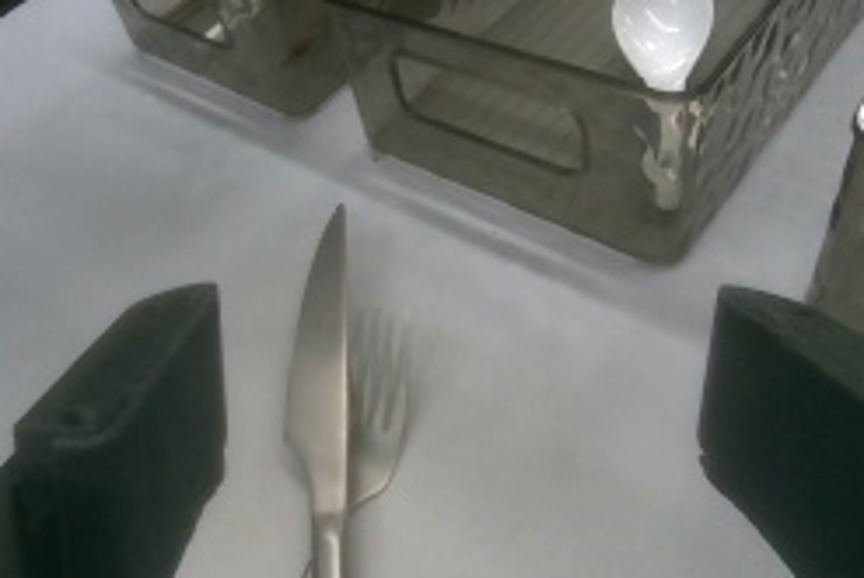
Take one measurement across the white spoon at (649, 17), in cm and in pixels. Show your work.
Actual span ≈ 4.4 cm
Edge pixels: (617, 1), (702, 44)
Span in pixels = √((702 - 617)² + (44 - 1)²) = 95 px
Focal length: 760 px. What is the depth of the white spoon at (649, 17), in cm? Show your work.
Depth = focal length × actual span / span in pixels = 760 × 4.4 / 95 = 35.2 cm
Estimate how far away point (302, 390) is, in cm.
25.1
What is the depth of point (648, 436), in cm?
23.4
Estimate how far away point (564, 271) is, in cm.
28.1
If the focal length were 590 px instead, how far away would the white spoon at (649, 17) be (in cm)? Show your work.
Depth = focal length × actual span / span in pixels = 590 × 4.4 / 95 = 27.3 cm
